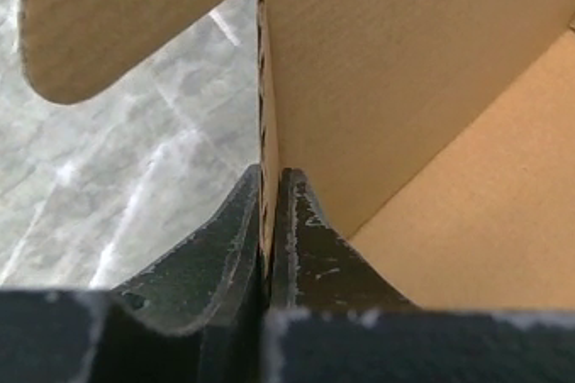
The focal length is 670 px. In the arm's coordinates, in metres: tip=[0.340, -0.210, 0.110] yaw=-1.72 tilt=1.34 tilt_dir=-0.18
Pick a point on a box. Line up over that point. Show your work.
Box: pixel (530, 124)
Spot straight below the gripper: (256, 271)
Error right in the picture: about 0.107 m
Error up in the picture: about 0.062 m
Picture right, in the arm's axes = (cos(yaw), sin(yaw)) = (cos(-1.72), sin(-1.72)) = (-0.149, -0.989)
Picture up, in the arm's axes = (-sin(yaw), cos(yaw)) = (0.989, -0.149)
Move = error right * picture right + error up * picture up = 0.107 * (-0.149, -0.989) + 0.062 * (0.989, -0.149) = (0.045, -0.115) m
Goal = tip + move = (0.340, -0.210) + (0.045, -0.115) = (0.385, -0.325) m
Distance to move = sqrt(0.045^2 + (-0.115)^2) = 0.123 m
Lined up already (within 0.02 m)? 0.123 >= 0.02, so no
